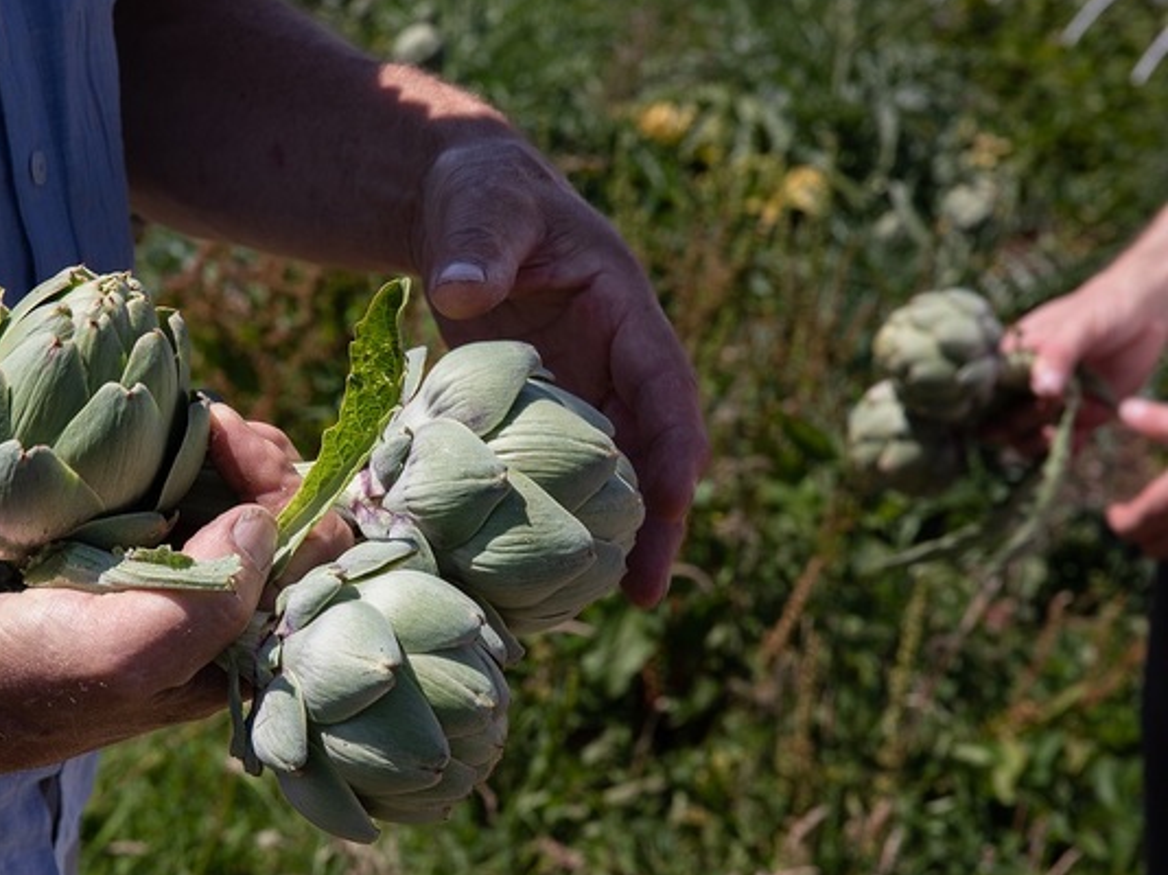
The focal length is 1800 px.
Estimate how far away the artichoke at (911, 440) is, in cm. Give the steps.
Opposite edges: (852, 408), (947, 486)
Actual size ≈ 17.9 cm
Apparent size = √((947 - 852)² + (486 - 408)²) = 123 px
Distance = focal length × actual size / apparent size = 1800 × 17.9 / 123 = 262.0 cm
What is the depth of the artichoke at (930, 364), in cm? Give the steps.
Opposite edges: (948, 287), (948, 425)
Actual size ≈ 19.0 cm
Apparent size = 425 - 287 = 138 px
Distance = focal length × actual size / apparent size = 1800 × 19.0 / 138 = 247.8 cm
